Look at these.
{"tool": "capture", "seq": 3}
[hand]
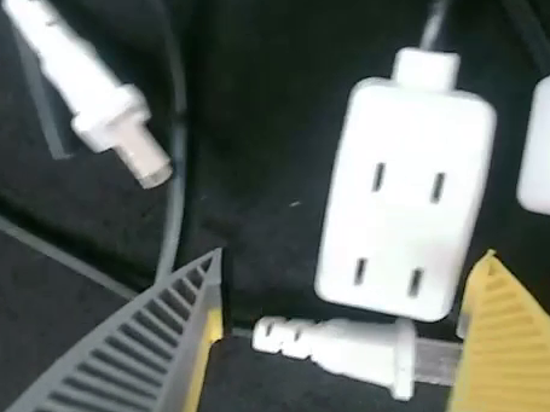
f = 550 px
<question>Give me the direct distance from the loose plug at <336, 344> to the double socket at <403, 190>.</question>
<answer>4.2 centimetres</answer>
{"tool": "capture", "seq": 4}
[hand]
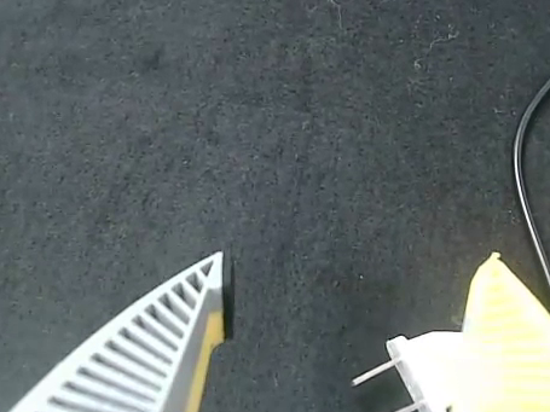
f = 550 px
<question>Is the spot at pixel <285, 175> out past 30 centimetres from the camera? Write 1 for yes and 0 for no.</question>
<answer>0</answer>
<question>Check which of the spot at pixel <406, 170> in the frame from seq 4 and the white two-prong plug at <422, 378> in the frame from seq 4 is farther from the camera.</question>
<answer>the spot at pixel <406, 170> in the frame from seq 4</answer>
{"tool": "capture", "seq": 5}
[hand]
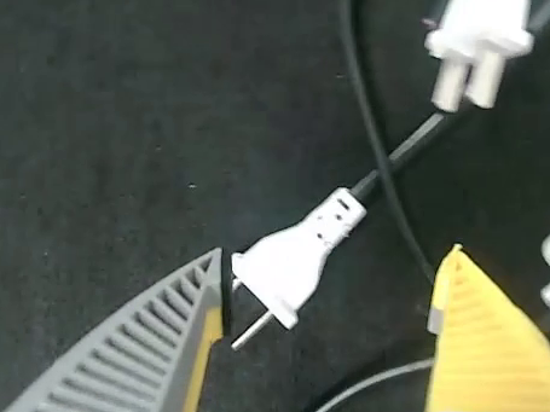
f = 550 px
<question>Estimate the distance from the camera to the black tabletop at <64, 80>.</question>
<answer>15.4 centimetres</answer>
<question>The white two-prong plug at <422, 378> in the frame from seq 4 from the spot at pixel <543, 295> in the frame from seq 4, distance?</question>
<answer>4.7 centimetres</answer>
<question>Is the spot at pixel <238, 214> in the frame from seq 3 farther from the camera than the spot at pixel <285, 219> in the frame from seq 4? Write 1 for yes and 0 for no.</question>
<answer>0</answer>
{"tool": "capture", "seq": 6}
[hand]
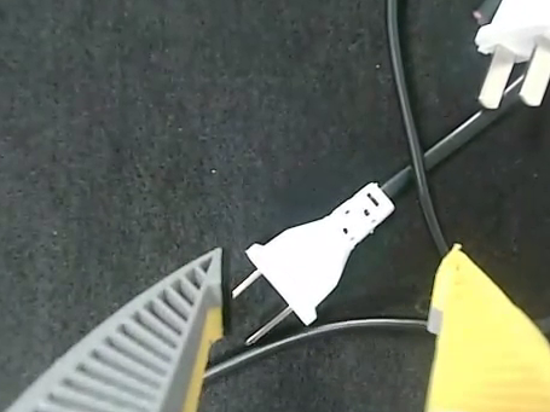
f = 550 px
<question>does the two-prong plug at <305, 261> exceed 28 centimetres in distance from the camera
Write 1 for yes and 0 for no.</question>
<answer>0</answer>
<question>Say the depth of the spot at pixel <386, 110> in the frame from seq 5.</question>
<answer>15.3 centimetres</answer>
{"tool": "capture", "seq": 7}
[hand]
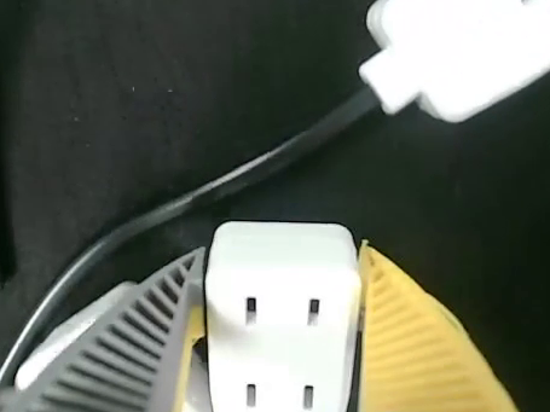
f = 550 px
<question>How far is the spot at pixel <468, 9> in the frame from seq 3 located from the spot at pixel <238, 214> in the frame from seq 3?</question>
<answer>7.3 centimetres</answer>
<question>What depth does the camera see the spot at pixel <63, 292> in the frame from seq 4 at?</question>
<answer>18.6 centimetres</answer>
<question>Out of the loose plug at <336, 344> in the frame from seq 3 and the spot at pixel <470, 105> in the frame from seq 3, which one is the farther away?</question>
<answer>the loose plug at <336, 344> in the frame from seq 3</answer>
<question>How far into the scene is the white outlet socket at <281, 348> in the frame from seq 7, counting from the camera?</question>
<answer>11.7 centimetres</answer>
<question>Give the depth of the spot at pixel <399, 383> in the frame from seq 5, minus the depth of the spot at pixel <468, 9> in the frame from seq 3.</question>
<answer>3.8 centimetres</answer>
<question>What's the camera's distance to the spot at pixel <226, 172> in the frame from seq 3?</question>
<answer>14.0 centimetres</answer>
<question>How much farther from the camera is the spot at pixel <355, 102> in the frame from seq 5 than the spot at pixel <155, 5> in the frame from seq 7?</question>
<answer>4.2 centimetres</answer>
